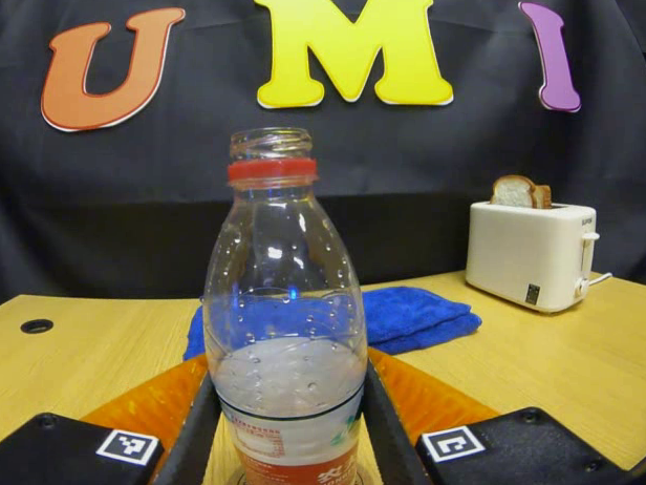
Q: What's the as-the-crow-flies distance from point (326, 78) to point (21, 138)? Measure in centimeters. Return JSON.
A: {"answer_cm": 55}
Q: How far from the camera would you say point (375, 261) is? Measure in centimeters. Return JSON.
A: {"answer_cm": 55}
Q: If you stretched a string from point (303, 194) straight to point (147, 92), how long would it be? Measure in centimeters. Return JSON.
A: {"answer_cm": 48}
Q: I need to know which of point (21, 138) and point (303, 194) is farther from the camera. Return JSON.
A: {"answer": "point (21, 138)"}
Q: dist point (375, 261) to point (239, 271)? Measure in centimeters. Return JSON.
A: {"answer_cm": 46}
